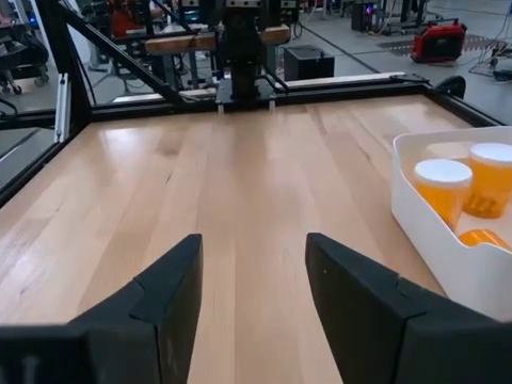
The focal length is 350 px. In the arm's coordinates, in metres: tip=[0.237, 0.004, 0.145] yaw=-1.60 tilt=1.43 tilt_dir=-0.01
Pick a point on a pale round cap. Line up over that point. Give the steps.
Pale round cap: at (438, 172)
Where the gripper would land: below the image
Gap right in the image ≈ 0.170 m
Gap up in the image ≈ 0.193 m
Image right, in the arm's axes = (cos(yaw), sin(yaw)) = (cos(-1.60), sin(-1.60)) = (-0.029, -1.000)
Image up, in the arm's axes = (-sin(yaw), cos(yaw)) = (1.000, -0.029)
Move = gap right · image right + gap up · image up = 0.170 · (-0.029, -1.000) + 0.193 · (1.000, -0.029) = (0.188, -0.176) m
Target = tip + move = (0.237, 0.004) + (0.188, -0.176) = (0.425, -0.172) m
Distance to move = √(0.188² + (-0.176)²) = 0.258 m
Lined up before moving (within 0.02 m)? 0.258 ≥ 0.02, so no
